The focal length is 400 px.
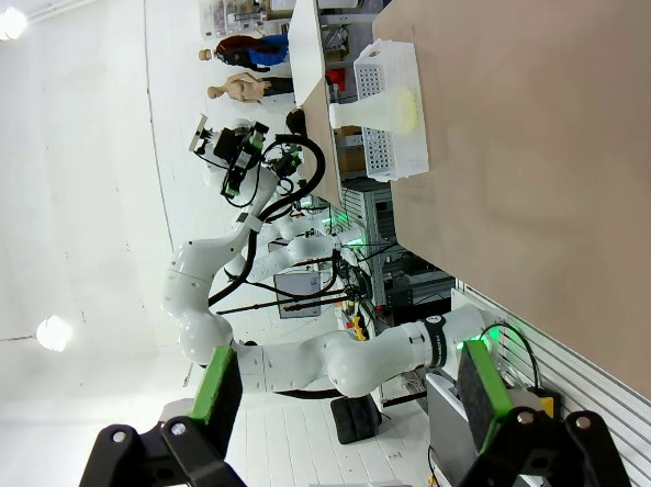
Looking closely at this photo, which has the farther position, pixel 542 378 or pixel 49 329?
pixel 49 329

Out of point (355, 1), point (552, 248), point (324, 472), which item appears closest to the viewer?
point (552, 248)

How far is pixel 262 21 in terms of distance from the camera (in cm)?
411.4

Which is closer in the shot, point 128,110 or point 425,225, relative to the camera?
point 425,225

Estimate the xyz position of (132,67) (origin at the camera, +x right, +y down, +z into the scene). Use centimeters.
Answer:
(-222.2, -202.2, 389.6)

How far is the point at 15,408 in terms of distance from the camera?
121.18 inches

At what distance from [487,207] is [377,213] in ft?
4.482

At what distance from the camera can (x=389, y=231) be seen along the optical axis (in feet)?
6.487

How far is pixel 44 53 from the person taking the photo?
353.3cm

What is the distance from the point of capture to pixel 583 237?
1.263 ft

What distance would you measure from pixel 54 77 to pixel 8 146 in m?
0.994

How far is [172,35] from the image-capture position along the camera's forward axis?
3956 mm

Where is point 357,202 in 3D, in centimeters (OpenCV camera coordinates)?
(16.0, -20.8, 200.2)

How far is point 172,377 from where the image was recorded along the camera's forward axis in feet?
12.810

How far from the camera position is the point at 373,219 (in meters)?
1.918

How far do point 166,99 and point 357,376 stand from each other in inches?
167.01

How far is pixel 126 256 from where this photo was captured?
4217 mm

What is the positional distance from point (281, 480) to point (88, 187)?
368.5 cm

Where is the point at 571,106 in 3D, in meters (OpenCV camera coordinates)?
(0.271, -0.152, 0.364)

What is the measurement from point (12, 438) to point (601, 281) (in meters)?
4.442

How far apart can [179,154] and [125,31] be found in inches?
66.35

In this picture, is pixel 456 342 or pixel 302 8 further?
pixel 302 8

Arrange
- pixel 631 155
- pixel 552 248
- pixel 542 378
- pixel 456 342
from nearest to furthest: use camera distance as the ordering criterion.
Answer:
1. pixel 631 155
2. pixel 552 248
3. pixel 542 378
4. pixel 456 342
